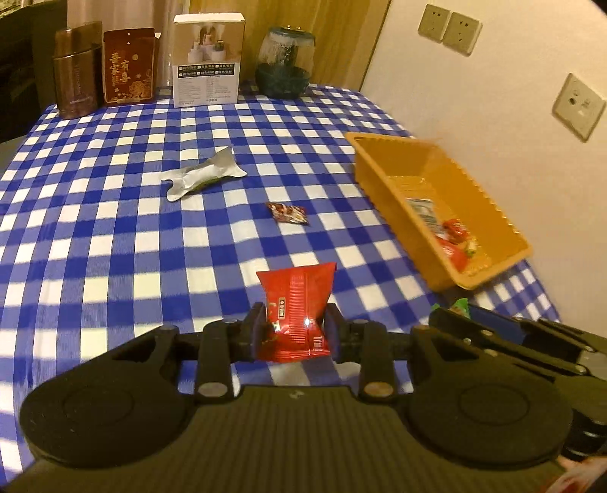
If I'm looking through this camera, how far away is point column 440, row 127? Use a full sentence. Point column 440, row 127 sits 53.6 cm from the camera.
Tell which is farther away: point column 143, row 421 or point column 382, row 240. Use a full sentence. Of point column 143, row 421 and point column 382, row 240, the more remote from the camera is point column 382, row 240.
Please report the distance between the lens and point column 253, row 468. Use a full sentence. The camera's distance to point column 253, row 468 comes out to 3.7 cm.
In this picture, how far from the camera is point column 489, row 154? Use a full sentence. In camera coordinates, point column 489, row 154 has a depth of 43.7 cm.
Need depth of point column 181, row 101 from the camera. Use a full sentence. From where the picture was taken, point column 181, row 101 is about 48.2 cm away.
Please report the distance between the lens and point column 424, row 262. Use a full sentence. Point column 424, row 262 lies at roughly 29.9 cm from the camera.
